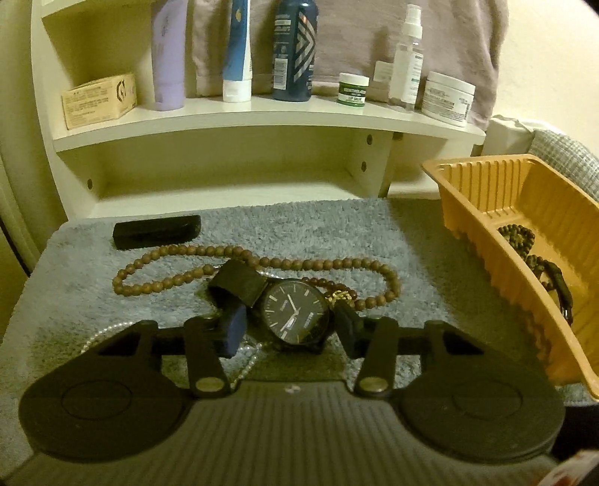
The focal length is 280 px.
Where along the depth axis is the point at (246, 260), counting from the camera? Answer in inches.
That's 7.8 in.
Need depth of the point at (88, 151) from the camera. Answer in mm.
Depth: 231 mm.
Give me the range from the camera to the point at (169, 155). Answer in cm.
The camera is 30.1 cm from the point at (169, 155).
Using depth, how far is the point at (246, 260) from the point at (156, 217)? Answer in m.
roughly 0.117 m
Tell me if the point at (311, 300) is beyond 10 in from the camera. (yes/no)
no
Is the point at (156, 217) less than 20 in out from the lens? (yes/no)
yes
